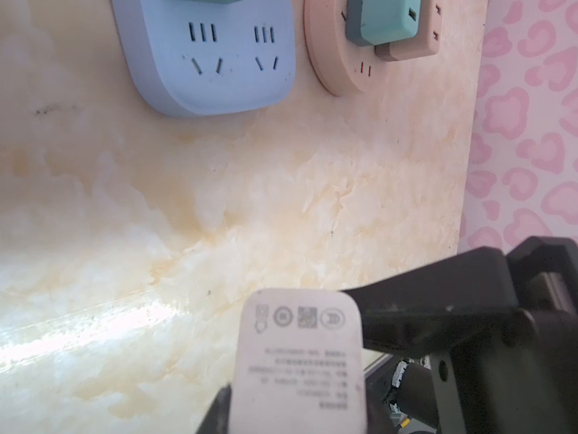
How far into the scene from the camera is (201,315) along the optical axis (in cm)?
22.5

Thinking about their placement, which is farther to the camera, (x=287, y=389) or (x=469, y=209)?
(x=469, y=209)

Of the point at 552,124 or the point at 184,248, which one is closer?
the point at 184,248

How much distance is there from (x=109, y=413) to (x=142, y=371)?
0.077 feet

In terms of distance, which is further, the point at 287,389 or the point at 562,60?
the point at 562,60

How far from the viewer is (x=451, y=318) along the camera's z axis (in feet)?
0.357

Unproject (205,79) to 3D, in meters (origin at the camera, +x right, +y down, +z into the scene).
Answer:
(-0.041, -0.063, 0.170)

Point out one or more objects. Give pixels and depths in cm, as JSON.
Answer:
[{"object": "blue-grey power strip", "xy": [208, 62], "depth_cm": 17.0}, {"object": "round pink socket", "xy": [332, 62], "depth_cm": 26.2}, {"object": "pale pink-white plug", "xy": [302, 368], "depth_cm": 8.5}, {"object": "teal adapter", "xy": [385, 4], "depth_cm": 23.1}]

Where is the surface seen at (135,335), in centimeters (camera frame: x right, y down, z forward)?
(-8.5, 6.1, 19.3)

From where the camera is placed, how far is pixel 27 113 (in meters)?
0.144

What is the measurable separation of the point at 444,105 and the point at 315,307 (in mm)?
511

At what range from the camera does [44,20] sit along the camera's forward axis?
0.473 ft

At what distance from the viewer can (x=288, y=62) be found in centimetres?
21.3

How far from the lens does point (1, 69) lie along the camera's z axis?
136 mm

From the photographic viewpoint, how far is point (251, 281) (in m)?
0.256

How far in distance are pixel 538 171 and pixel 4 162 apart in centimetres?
75.8

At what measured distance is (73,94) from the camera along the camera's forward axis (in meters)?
0.156

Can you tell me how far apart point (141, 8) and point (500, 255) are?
16.3 cm
